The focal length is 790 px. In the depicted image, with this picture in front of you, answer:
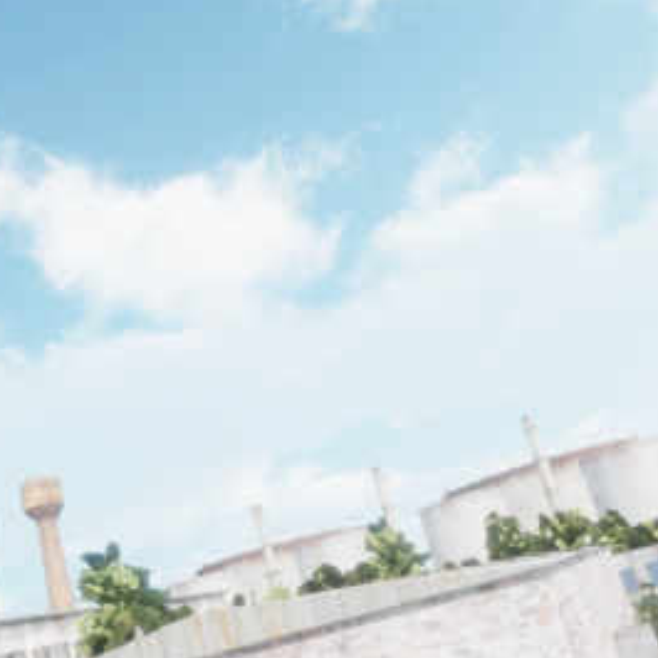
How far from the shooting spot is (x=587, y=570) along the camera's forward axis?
2412cm

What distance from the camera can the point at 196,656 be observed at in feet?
46.3

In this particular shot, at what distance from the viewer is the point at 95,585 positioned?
28968 mm

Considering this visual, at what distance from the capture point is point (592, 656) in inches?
633

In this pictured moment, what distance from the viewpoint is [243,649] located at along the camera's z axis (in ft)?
46.2

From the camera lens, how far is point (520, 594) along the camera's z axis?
12.8 meters

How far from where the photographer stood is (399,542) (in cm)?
6386

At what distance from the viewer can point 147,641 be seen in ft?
47.6

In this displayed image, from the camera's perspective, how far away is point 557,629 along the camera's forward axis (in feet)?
40.8
